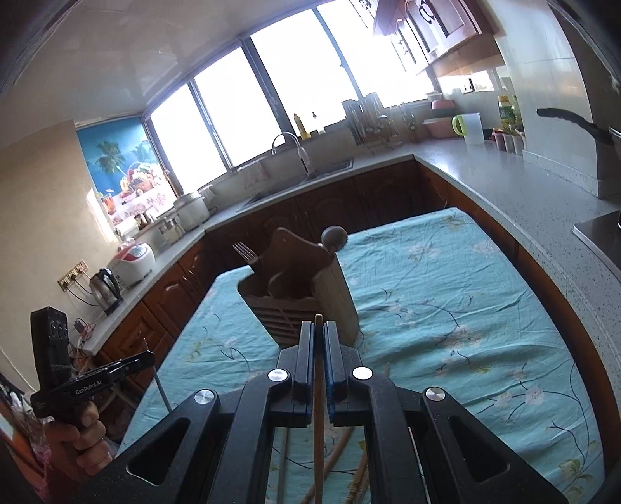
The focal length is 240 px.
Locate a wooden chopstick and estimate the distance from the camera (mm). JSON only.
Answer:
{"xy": [318, 427], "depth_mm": 97}

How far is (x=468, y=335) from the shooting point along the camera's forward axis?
10.25 inches

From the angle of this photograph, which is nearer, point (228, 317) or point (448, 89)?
point (228, 317)

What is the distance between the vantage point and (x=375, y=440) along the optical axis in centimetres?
4.9

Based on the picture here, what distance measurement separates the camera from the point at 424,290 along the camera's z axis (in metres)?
0.366

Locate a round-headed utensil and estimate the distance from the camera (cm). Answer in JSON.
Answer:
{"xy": [334, 237], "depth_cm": 30.4}

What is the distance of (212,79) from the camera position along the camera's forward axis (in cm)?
151.9

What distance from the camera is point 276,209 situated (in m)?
1.363

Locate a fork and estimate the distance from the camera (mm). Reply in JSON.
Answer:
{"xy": [245, 252], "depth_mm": 373}

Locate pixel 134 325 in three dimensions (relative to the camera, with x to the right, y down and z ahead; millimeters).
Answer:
(-876, 286, 888)

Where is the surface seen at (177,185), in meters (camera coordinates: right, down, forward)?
(-1.436, -0.836, 2.093)

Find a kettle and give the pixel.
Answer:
[105,287]

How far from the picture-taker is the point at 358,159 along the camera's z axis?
1424 millimetres

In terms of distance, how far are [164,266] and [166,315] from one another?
280mm

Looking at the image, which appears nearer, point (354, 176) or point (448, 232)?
point (448, 232)

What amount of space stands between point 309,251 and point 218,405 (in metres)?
0.264

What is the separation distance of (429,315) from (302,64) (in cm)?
202.9

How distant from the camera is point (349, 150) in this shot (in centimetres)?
155.1

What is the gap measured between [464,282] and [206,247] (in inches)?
60.78

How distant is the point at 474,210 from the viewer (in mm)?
514

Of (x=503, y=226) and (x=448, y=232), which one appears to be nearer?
(x=503, y=226)
